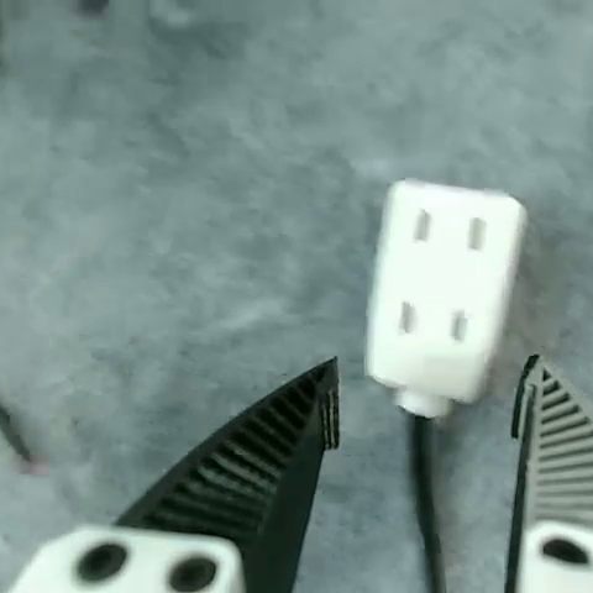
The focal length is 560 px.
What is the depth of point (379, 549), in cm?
15.9
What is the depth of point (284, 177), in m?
0.150
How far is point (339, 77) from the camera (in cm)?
14.3
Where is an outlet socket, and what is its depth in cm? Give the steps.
Position in the image: (446, 290)
Endpoints: (426, 394), (458, 188)
Apparent span = √((458 - 426)² + (394 - 188)²) = 208 px
Actual span ≈ 4.8 cm
Distance = focal length × actual span / apparent span = 560 × 4.8 / 208 = 12.9 cm
